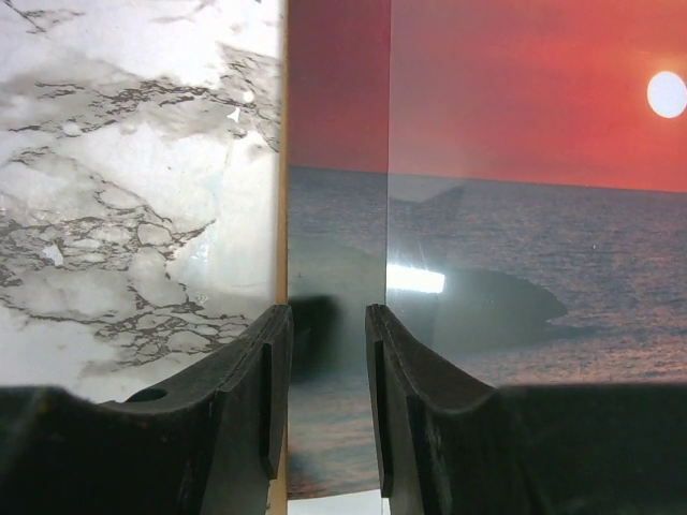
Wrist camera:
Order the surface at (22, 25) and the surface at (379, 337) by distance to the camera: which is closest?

Closer: the surface at (379, 337)

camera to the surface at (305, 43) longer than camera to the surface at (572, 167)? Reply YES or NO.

NO.

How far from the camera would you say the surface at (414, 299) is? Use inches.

About 7.3 in.

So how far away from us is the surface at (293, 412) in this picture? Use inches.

I'd estimate 6.8 in.

